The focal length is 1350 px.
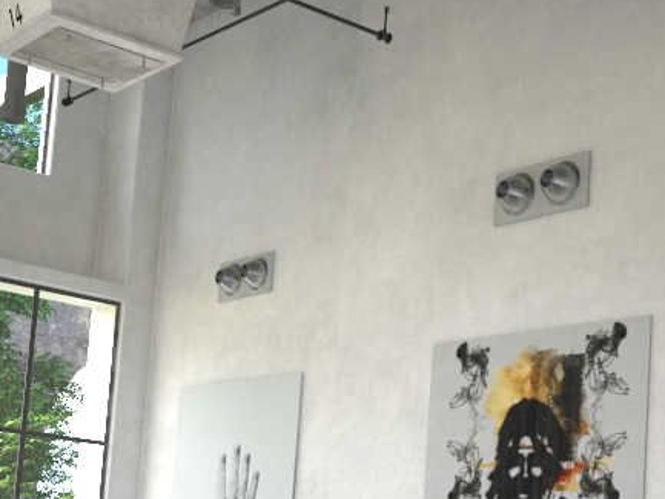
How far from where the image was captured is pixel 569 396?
1070 cm

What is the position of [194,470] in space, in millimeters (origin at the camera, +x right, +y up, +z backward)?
(-1594, -2544, -15350)

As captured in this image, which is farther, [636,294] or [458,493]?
[458,493]

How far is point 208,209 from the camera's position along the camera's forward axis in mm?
16300

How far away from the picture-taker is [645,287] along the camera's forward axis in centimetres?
1038

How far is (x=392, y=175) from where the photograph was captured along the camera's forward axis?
42.7ft

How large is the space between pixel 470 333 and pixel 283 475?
330 cm

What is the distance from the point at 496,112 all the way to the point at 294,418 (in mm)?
4009

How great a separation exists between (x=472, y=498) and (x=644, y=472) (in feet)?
5.80

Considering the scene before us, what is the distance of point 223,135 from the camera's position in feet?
53.7

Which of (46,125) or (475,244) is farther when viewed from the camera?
(46,125)

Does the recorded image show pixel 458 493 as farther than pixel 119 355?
No

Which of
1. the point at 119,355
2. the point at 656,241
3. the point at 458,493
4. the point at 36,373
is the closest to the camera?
the point at 656,241

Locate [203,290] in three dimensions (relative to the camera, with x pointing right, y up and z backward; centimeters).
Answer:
(-153, -50, -1603)

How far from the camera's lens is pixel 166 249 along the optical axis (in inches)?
664

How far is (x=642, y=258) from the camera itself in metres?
10.5

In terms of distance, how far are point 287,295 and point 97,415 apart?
2268cm

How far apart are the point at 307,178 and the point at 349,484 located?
12.4 feet

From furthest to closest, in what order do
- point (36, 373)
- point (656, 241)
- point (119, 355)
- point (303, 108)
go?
point (36, 373) → point (119, 355) → point (303, 108) → point (656, 241)

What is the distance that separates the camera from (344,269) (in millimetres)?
13287

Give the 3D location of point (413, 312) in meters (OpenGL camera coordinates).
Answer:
(0.74, -0.58, -12.36)

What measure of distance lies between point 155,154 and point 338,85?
3.36 meters

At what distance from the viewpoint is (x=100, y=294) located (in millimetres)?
16345
